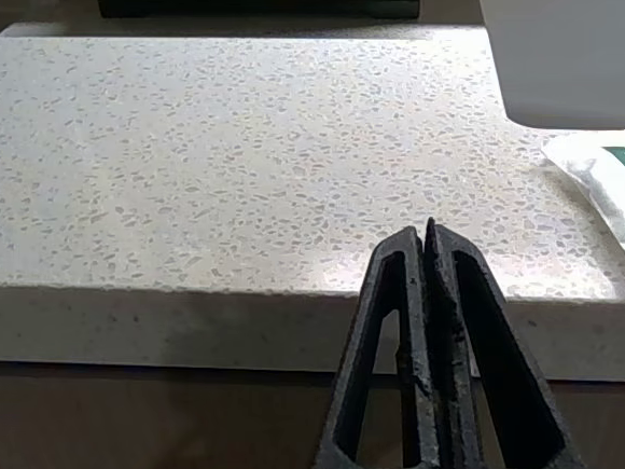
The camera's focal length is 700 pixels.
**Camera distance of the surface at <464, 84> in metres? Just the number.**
0.365

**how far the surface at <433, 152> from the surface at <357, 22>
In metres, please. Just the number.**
0.172

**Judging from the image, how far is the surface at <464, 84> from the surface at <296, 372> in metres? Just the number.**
0.183

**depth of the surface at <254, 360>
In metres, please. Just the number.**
0.266

